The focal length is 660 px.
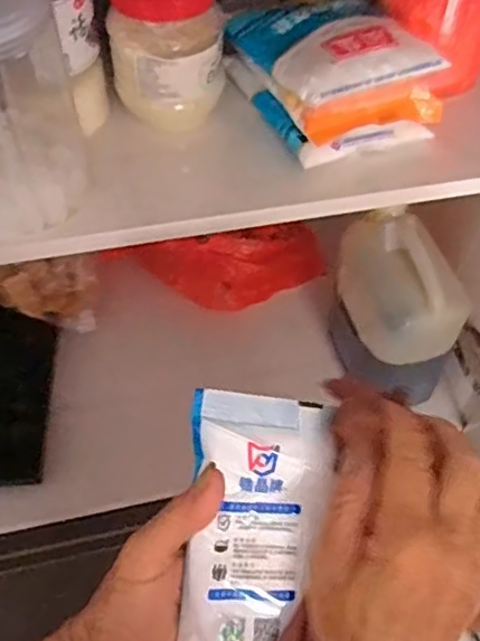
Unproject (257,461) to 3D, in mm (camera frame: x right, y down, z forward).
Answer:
(9, 67, 312)

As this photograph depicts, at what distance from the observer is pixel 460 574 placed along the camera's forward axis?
0.28 metres

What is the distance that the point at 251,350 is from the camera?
85.5cm

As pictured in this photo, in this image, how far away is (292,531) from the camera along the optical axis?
31.2 centimetres

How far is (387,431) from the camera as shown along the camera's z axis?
30.2 cm

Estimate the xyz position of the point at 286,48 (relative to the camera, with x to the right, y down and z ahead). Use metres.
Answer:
(0.034, -0.195, 0.473)

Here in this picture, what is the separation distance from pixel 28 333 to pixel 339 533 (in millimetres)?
568

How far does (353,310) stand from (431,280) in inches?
4.00

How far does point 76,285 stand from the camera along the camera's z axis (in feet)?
2.55

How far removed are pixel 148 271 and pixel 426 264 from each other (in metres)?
0.36

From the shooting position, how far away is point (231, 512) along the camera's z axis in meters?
0.31

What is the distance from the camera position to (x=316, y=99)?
43.8 centimetres

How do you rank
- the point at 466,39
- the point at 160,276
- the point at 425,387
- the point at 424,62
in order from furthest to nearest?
the point at 160,276, the point at 425,387, the point at 466,39, the point at 424,62

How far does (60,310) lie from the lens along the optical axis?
775 millimetres

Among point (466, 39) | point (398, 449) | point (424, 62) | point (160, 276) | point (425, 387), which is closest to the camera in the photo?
point (398, 449)

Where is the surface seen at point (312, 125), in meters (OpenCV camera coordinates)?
(0.051, -0.136, 0.458)

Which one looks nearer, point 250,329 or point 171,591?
point 171,591

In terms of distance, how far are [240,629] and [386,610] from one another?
0.252ft

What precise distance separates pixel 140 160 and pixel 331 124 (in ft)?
0.54

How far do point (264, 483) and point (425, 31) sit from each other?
1.260 ft

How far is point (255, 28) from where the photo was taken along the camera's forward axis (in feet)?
1.64

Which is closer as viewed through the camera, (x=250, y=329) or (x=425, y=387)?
(x=425, y=387)

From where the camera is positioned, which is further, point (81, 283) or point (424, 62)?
point (81, 283)
